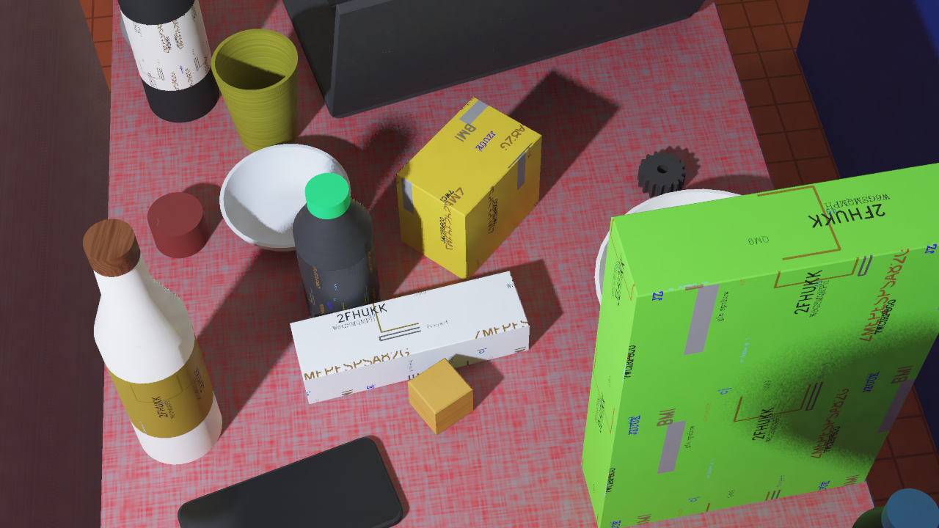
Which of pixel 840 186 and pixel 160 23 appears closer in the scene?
pixel 840 186

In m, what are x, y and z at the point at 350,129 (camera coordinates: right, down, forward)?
(-0.099, -0.112, 1.163)

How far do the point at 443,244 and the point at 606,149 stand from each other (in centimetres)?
17.9

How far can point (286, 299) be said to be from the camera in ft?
3.503

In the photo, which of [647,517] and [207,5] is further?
[207,5]

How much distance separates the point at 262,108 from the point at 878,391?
0.512 metres

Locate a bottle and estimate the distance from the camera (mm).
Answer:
(150, 350), 872 mm

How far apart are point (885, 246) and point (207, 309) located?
1.751 feet

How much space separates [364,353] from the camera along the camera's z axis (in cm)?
99.8

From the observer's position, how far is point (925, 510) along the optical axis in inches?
31.41

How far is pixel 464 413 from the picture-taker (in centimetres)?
100.4

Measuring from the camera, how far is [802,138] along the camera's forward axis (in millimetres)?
2034

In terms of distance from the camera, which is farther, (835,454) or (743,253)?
(835,454)

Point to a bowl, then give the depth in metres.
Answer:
[272, 192], 1.121 metres

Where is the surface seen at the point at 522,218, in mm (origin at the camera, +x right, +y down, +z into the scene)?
(42, -36, 1105)

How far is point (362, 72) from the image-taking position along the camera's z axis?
1086 mm

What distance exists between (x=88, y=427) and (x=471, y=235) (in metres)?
0.773

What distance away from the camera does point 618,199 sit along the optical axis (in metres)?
1.119

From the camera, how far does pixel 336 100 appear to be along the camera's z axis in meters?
1.124
